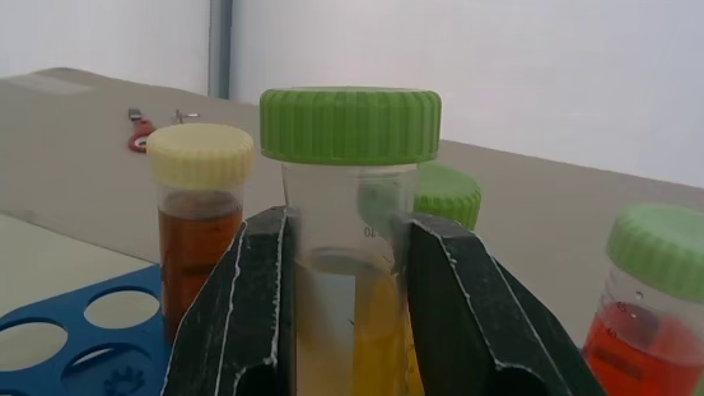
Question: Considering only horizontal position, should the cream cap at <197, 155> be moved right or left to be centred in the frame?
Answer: right

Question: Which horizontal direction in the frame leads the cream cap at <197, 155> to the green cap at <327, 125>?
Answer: right

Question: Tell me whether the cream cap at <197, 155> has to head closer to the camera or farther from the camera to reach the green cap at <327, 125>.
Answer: closer

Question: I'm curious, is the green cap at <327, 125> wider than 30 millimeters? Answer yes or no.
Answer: No

